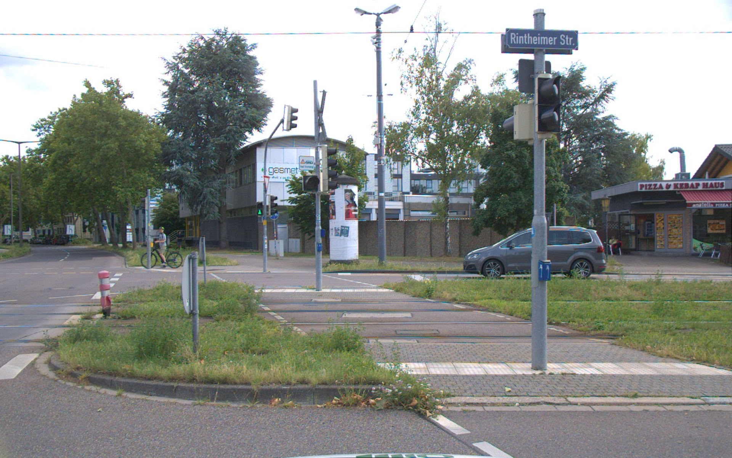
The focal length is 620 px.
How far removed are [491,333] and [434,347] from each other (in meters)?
1.58

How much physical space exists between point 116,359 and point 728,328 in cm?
854

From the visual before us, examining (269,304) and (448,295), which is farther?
(448,295)

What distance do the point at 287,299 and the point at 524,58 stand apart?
344 inches

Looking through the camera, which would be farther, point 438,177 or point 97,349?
point 438,177

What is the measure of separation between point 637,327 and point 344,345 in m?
4.73

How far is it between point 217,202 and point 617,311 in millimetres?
42596

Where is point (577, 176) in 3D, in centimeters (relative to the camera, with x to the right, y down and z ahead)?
(2049, -463, 6147)

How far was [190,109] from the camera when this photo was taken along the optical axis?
49.6 meters

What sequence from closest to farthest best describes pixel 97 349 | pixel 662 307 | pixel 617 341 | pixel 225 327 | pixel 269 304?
pixel 97 349, pixel 617 341, pixel 225 327, pixel 662 307, pixel 269 304

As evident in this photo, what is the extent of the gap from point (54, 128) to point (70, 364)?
67.8 metres

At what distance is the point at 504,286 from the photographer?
15.3m

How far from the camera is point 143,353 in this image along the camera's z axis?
666 centimetres

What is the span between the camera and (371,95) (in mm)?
26259

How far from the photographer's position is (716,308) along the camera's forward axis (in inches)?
475

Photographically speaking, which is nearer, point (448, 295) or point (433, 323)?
point (433, 323)

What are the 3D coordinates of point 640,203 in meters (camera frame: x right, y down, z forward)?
(15.56, -1.20, 35.71)

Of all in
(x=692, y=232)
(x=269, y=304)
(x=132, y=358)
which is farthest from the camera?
(x=692, y=232)

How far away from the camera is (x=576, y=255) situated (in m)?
20.6

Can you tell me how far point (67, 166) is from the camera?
185ft

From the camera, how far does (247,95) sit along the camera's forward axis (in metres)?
51.8

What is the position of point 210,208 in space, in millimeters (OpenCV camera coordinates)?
(-13248, -1339, 50436)

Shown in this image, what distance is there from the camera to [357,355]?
22.0 feet
